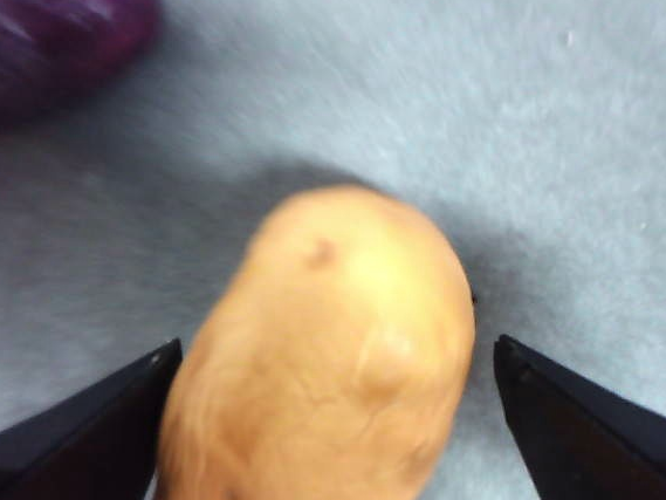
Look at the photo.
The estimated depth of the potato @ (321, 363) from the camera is 0.095 metres.
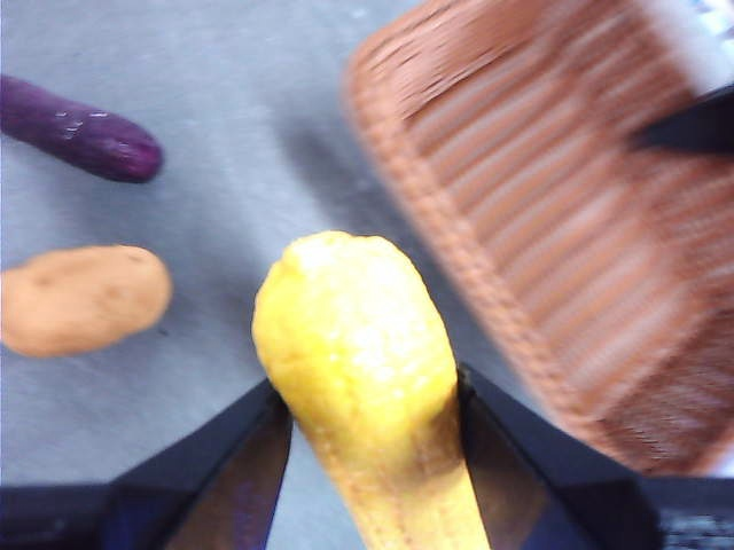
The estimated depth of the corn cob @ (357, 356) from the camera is 0.121 metres.
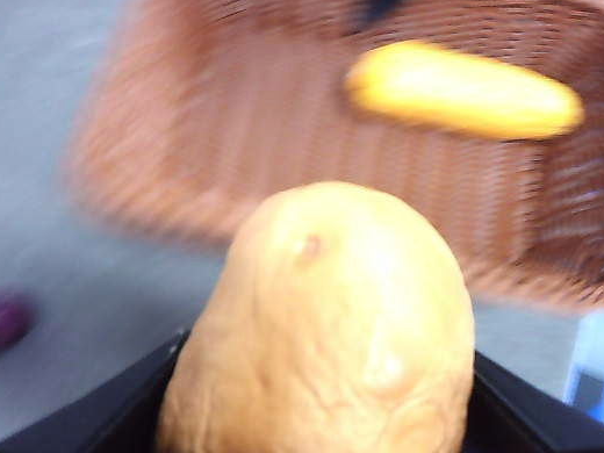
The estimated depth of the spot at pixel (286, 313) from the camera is 0.083 metres.
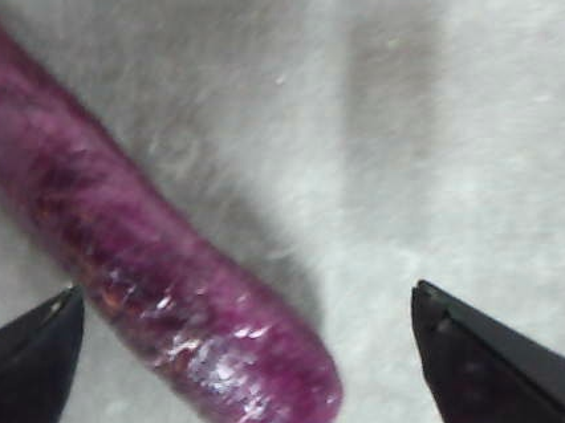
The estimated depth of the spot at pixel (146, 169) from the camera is 0.183 metres.
